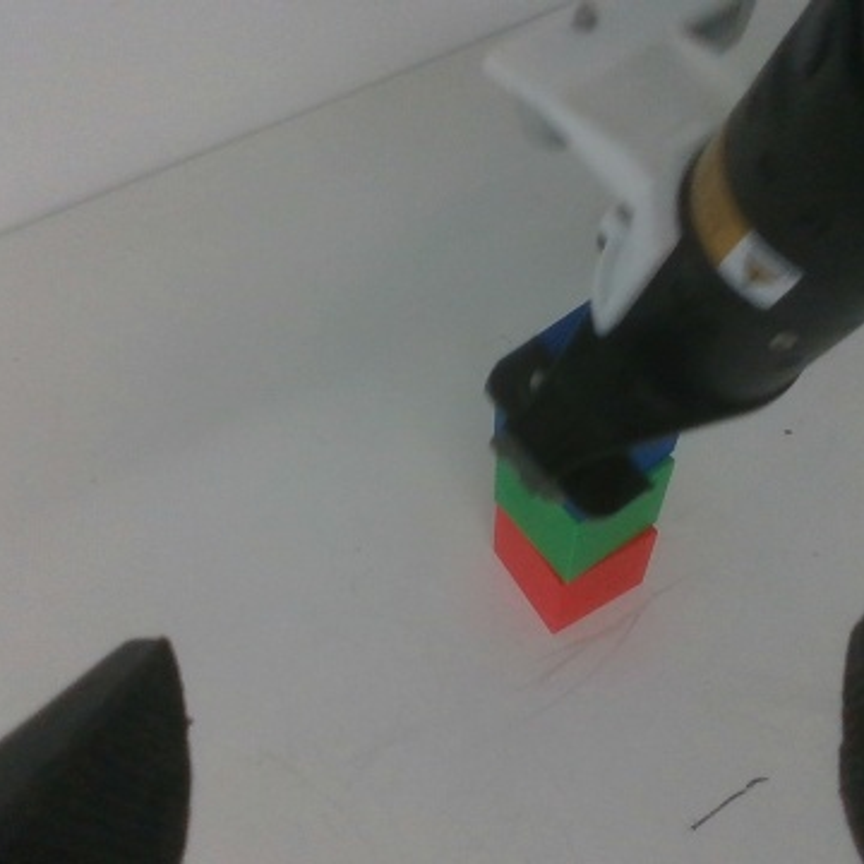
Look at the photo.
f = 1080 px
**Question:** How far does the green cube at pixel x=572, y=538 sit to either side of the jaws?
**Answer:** Right 2.8 cm

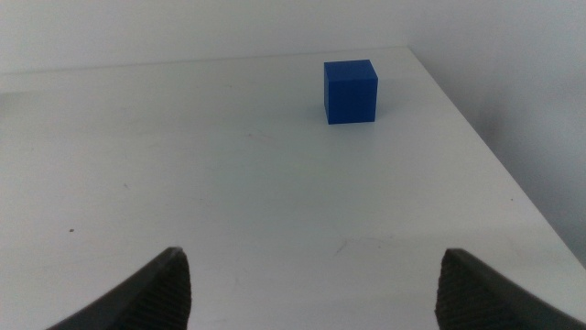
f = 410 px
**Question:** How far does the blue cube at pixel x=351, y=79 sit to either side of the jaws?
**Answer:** Right 5.2 cm

